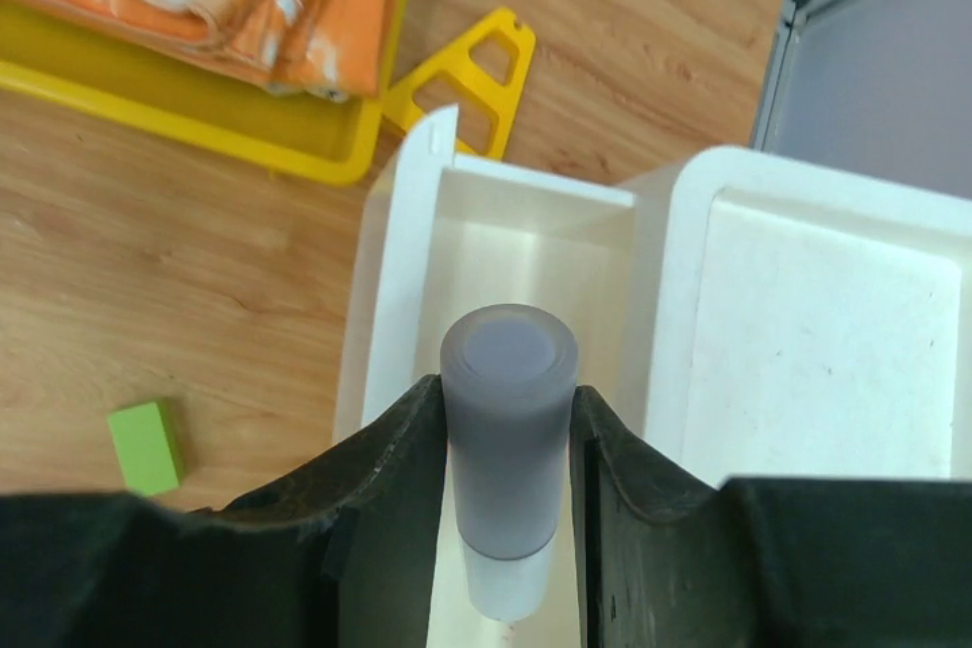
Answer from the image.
[request] Counting the grey cylindrical bottle seen at (506,344) and the small green block seen at (149,459), how many lie further right in the image than the small green block seen at (149,459): one or none?
[reply] one
[request] When the grey cylindrical bottle seen at (506,344) and the small green block seen at (149,459) are slid together sideways, which edge of the small green block seen at (149,459) makes contact, left or right?
[reply] right
[request] If a second camera were placed far out along the first camera's view direction, facing back at it, which object would it see as more distant, the small green block seen at (149,459) or the grey cylindrical bottle seen at (506,344)?
[reply] the grey cylindrical bottle
[request] Which side of the white foam box seen at (817,313) would you tap to send it toward the middle of the picture, right or left?
[reply] right
